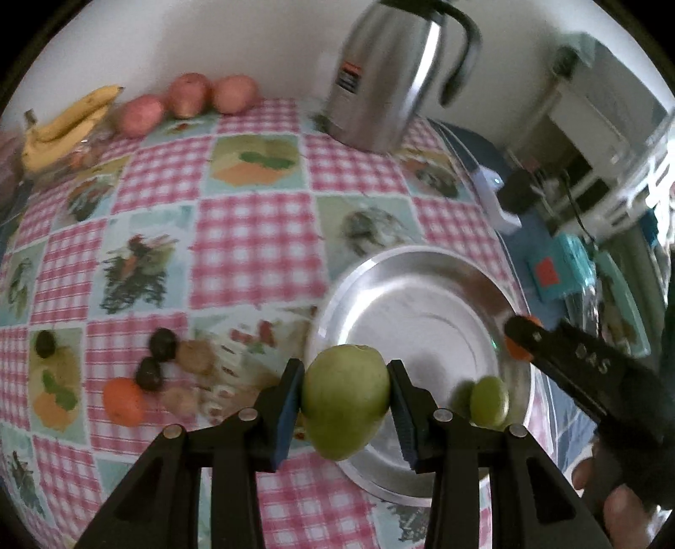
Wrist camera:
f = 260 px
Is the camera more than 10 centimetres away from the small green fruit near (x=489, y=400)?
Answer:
yes
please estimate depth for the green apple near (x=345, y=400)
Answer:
9.1 centimetres
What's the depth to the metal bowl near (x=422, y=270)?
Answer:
24.6 centimetres
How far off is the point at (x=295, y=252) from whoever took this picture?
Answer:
23.6 centimetres
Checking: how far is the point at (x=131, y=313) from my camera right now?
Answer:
17.7 centimetres
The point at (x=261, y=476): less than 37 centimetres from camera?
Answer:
yes
